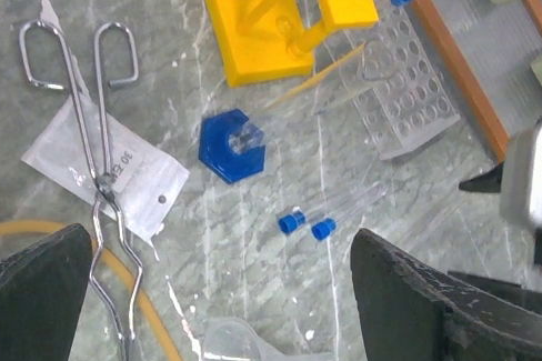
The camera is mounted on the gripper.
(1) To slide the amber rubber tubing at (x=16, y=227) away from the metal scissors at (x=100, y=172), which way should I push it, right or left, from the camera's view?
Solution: left
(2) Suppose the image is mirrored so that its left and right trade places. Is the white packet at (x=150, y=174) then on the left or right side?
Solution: right
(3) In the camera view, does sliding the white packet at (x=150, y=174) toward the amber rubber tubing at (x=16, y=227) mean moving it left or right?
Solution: left
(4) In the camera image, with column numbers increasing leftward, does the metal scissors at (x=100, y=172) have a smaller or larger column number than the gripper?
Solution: larger
